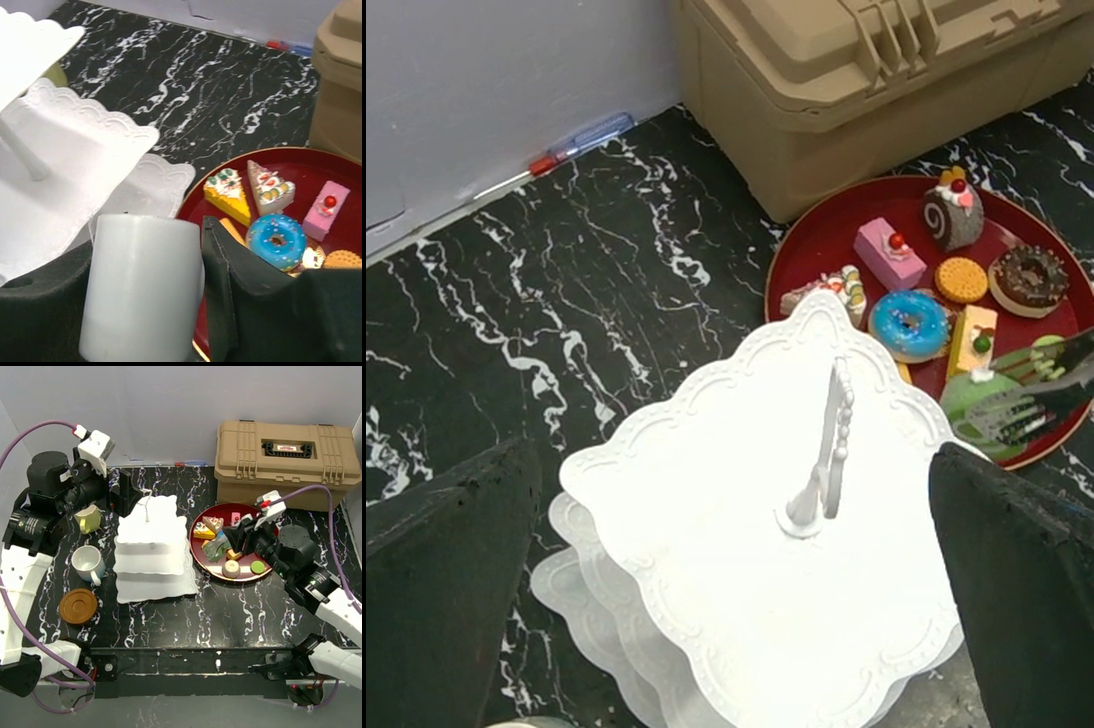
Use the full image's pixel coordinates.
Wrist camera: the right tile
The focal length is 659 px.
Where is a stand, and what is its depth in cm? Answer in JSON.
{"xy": [779, 576], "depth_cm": 25.8}
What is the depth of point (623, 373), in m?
0.571
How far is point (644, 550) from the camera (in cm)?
25.5
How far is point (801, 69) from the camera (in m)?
0.455
